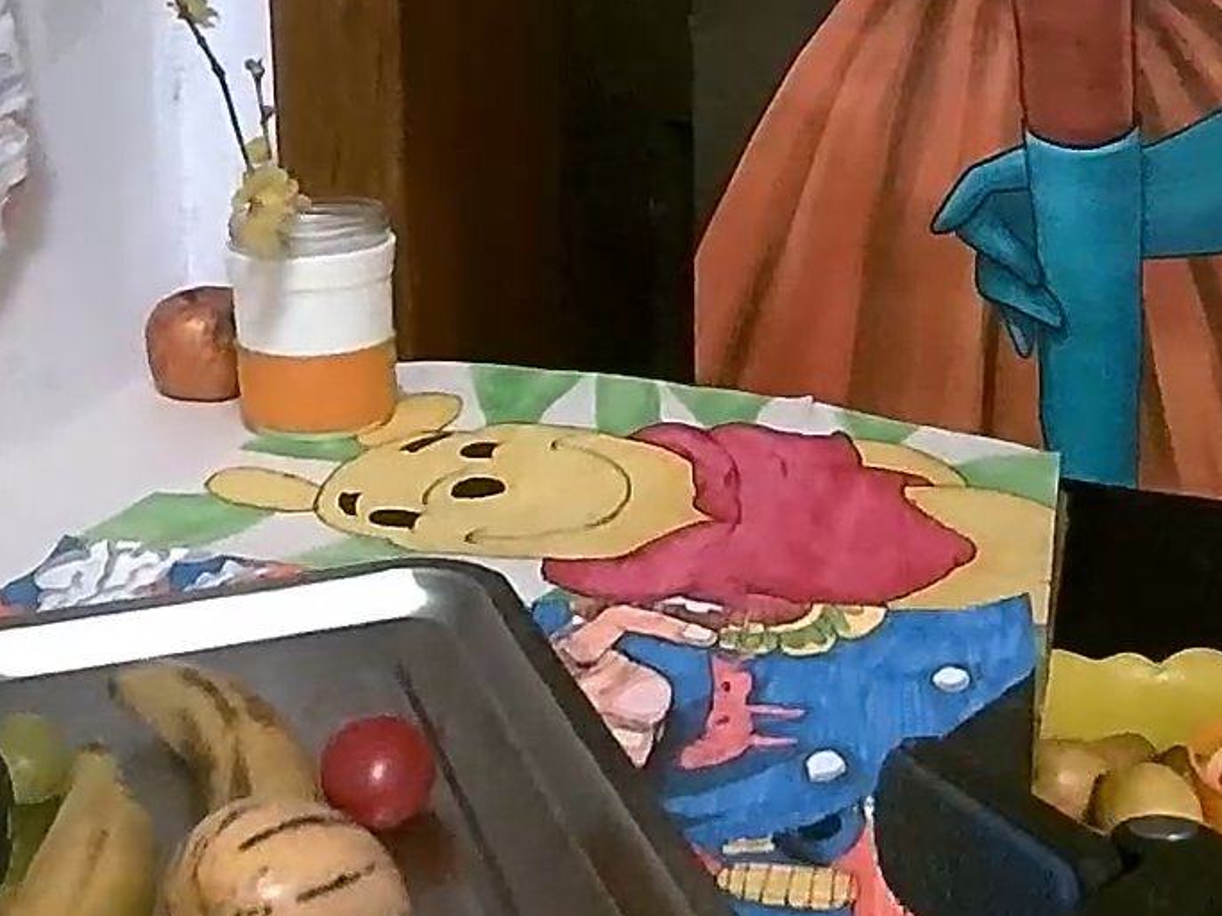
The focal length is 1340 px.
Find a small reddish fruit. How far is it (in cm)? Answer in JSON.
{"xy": [192, 344], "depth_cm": 70.1}
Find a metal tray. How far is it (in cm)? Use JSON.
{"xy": [573, 770], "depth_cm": 35.7}
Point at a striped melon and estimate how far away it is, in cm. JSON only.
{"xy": [290, 904], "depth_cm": 25.9}
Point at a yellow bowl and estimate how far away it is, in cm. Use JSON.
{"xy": [1190, 752], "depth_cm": 63.7}
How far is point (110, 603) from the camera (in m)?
0.459
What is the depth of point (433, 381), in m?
0.711
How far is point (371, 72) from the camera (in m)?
0.697
